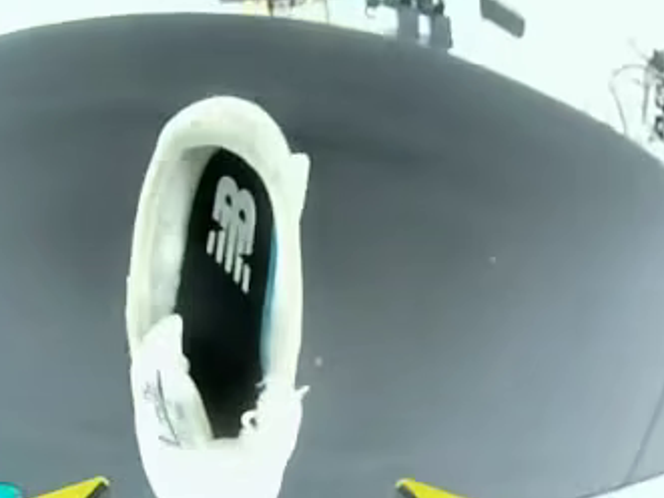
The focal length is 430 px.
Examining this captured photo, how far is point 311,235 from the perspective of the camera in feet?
0.921

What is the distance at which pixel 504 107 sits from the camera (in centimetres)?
29.9

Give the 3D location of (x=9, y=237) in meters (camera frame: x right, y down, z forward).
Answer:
(-0.228, -0.019, 0.241)

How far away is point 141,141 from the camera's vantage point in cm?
25.5

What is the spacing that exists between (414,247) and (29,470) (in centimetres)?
36.6

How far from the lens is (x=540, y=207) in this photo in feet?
1.025

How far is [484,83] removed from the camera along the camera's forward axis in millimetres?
294

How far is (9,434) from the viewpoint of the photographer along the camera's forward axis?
0.251 metres

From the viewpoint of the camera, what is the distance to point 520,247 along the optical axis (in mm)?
312

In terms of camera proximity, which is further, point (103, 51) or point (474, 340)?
point (474, 340)

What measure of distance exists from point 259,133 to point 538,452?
37.1 centimetres

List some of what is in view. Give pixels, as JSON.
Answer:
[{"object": "dark insole", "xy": [213, 324]}]

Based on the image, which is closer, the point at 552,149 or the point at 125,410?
the point at 125,410

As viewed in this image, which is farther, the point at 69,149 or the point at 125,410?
the point at 125,410

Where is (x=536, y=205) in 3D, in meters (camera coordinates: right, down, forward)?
(0.164, -0.040, 0.311)

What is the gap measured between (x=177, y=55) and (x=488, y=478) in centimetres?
42.9

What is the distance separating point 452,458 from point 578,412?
147 mm

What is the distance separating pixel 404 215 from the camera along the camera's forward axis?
291 millimetres
